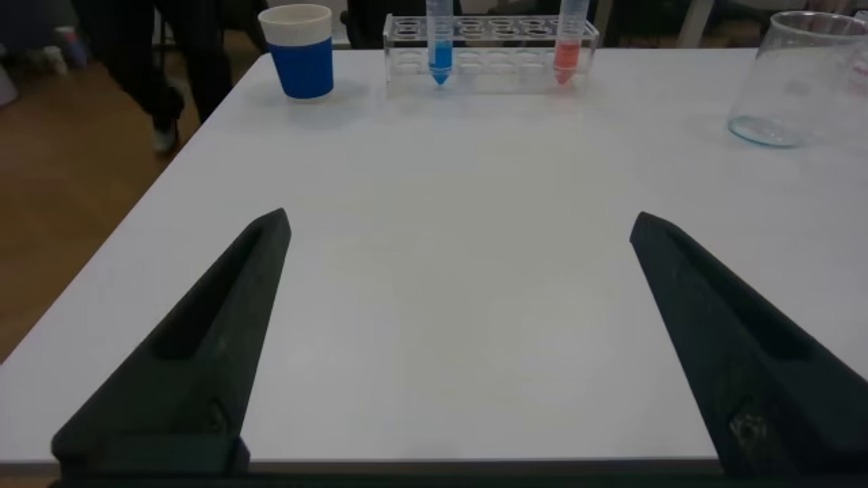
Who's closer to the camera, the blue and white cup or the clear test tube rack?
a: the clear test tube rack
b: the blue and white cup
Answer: b
